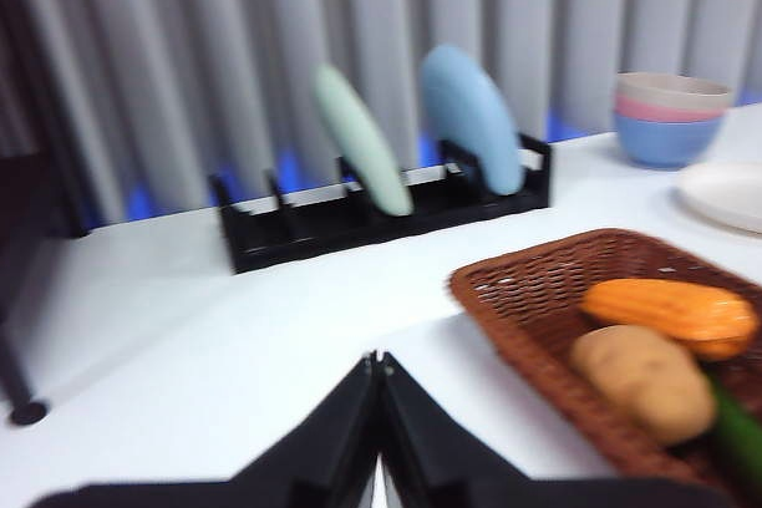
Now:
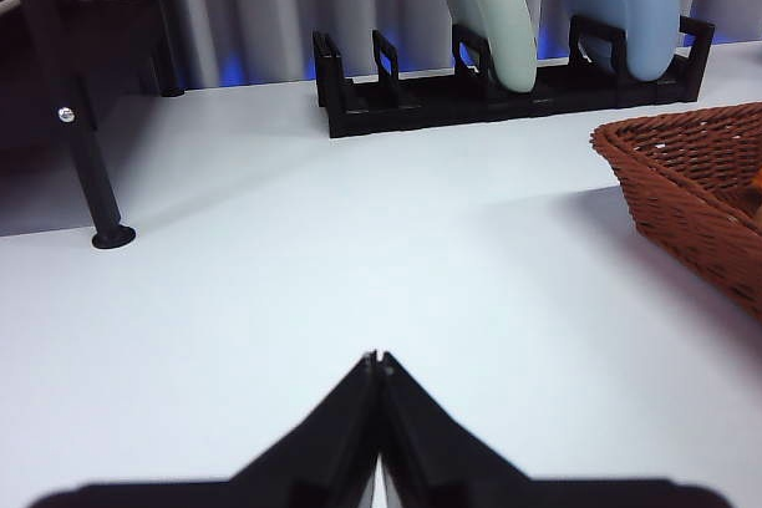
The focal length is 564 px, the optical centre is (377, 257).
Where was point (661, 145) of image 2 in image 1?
[506, 279]
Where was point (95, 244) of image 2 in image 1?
[12, 422]
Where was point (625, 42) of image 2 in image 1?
[483, 166]
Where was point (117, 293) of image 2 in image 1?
[35, 478]
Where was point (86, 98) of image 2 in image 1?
out of view
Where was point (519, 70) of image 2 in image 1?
[395, 198]
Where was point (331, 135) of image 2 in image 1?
[235, 269]
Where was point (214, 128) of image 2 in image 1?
[122, 272]
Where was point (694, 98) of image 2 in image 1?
[548, 205]
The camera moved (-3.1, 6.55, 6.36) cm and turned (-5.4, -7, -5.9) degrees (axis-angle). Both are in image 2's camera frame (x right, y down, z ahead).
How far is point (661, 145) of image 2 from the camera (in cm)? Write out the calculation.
In image 1: (506, 279)
Lens distortion: small
With the camera's turn undone = (506, 279) rotated by (5.4, 7, 5.9) degrees = (581, 243)
Parallax in y = 243 - 145 = 98 px
Pixels from centre = 243 - 257 = -14 px
Depth = (focal length · move down - pixels from centre · move ahead) / parallax = (564 · 6.55 - (-14) · 6.36) / 98 = (3694.2 - (-89.04)) / 98 = 3783.24 / 98 = 38.6 cm
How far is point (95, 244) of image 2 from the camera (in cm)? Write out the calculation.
In image 1: (12, 422)
Lens distortion: small
With the camera's turn undone = (12, 422) rotated by (5.4, 7, 5.9) degrees = (98, 325)
Parallax in y = 325 - 244 = 81 px
Pixels from centre = 325 - 257 = 68 px
Depth = (focal length · move down - pixels from centre · move ahead) / parallax = (564 · 6.55 - 68 · 6.36) / 81 = (3694.2 - 432.48) / 81 = 3261.72 / 81 = 40.3 cm
